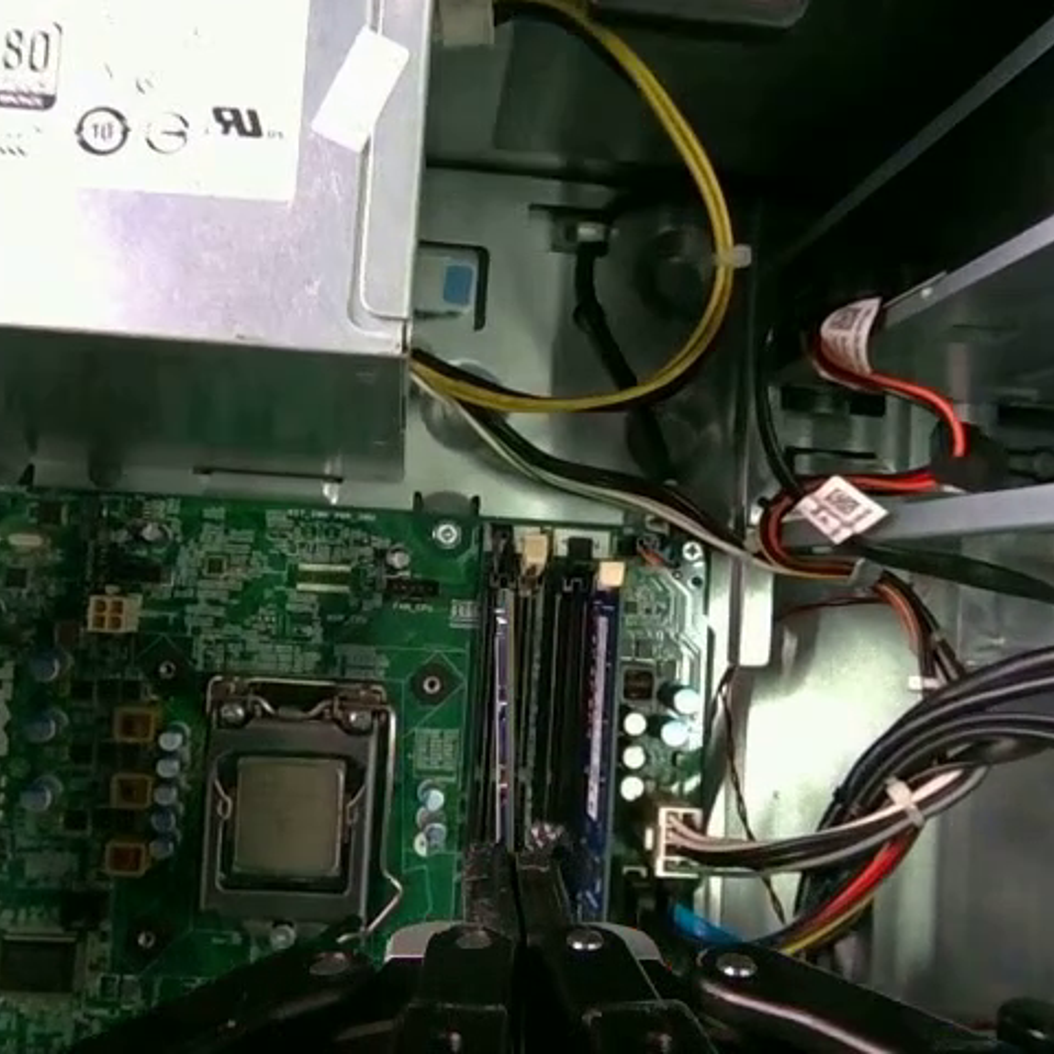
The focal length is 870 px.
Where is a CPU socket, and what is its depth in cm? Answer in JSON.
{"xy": [297, 747], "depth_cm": 24.3}
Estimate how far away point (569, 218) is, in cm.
27.2
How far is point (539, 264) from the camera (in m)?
0.271
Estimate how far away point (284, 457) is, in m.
0.222
